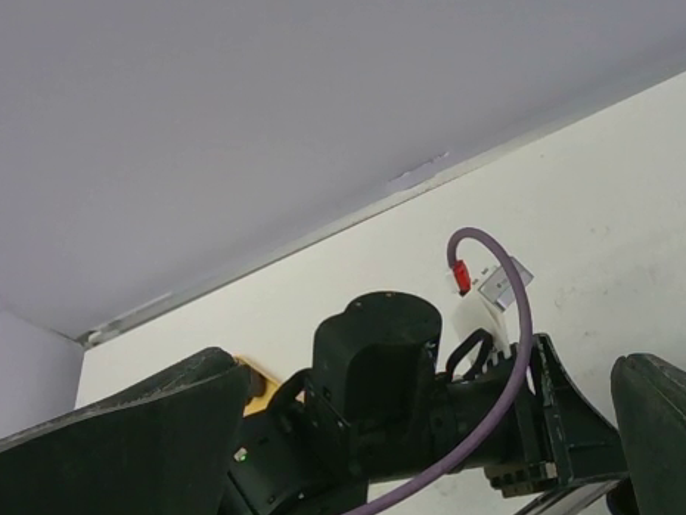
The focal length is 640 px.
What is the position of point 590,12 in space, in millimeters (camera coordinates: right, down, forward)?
(286, -282, 712)

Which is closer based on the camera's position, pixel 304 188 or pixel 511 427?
pixel 511 427

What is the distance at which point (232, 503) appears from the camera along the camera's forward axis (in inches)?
13.57

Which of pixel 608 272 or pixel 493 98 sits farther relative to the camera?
pixel 493 98

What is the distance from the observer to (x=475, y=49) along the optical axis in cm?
74.7

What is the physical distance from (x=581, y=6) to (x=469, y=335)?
477 mm

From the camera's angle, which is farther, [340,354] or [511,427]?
[511,427]

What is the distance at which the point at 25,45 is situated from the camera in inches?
28.43

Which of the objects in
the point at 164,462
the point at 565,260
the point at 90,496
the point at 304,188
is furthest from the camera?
the point at 304,188

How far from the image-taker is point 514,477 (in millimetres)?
399

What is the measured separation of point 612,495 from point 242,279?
639mm

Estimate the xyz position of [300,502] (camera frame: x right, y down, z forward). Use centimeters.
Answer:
(-2.2, 13.2, 34.7)

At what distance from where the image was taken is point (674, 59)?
0.751 m

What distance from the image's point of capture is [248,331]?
92.5 centimetres

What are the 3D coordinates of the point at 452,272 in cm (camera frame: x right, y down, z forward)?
(8.3, 1.1, 47.5)

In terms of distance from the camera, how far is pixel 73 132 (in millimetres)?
817

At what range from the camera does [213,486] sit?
135mm

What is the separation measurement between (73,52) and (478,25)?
43.8cm

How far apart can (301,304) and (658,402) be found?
2.589 feet

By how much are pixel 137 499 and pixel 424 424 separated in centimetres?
29.2

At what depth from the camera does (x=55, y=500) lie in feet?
0.271

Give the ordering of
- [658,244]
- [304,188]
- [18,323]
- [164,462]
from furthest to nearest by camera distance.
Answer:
[18,323] → [304,188] → [658,244] → [164,462]

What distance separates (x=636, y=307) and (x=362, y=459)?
0.388 m
